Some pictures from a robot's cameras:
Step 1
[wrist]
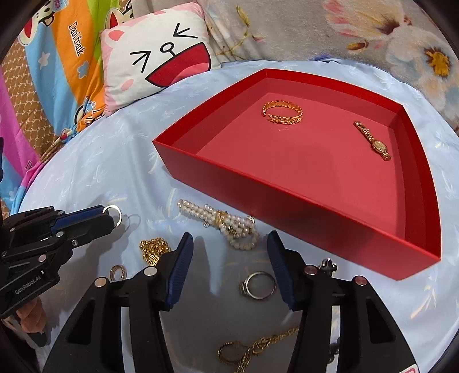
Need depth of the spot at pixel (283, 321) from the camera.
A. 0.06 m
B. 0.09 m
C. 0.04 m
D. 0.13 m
B.
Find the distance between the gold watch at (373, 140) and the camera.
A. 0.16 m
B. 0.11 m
A.
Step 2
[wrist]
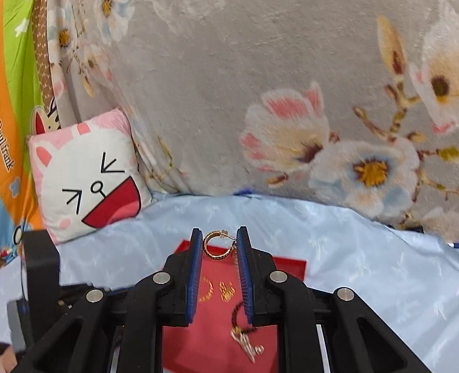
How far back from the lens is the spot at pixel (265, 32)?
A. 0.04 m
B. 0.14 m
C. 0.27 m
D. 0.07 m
C.
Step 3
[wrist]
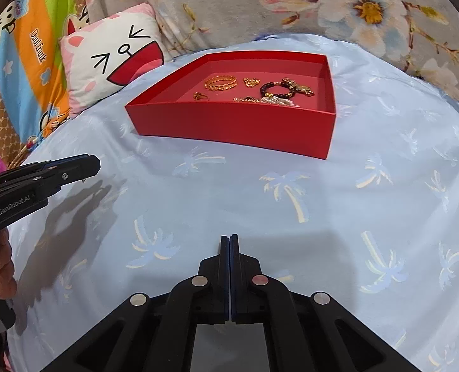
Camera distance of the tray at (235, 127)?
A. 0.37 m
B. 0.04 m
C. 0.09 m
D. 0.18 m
D.
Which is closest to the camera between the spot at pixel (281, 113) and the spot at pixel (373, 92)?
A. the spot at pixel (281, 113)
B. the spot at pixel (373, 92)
A.
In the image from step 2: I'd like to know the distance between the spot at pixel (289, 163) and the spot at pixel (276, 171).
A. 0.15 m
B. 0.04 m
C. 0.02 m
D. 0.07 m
B.
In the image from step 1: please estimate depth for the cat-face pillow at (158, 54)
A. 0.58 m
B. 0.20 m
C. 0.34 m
C.
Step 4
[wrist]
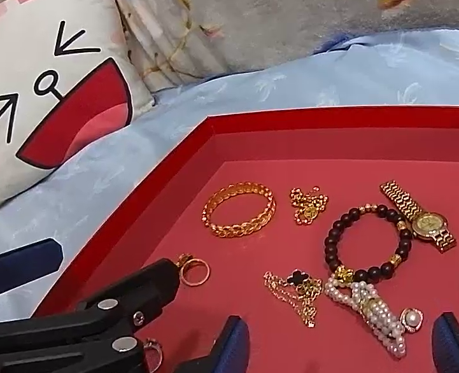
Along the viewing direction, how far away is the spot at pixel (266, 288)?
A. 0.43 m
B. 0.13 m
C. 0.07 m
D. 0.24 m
D.
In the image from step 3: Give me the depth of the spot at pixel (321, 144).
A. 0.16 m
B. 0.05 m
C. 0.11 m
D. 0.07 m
A.
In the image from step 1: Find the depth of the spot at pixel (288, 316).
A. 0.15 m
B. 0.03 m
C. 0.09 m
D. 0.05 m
C.
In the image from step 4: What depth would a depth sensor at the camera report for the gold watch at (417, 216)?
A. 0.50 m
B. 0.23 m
B.
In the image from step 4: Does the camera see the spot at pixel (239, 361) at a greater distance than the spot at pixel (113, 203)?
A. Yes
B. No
B.
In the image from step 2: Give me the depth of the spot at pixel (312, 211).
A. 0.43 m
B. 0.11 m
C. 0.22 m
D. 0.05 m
A.
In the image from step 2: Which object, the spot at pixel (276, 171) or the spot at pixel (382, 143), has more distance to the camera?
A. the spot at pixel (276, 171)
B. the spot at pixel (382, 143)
A.
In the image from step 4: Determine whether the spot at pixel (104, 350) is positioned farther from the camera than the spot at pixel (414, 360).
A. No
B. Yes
A.
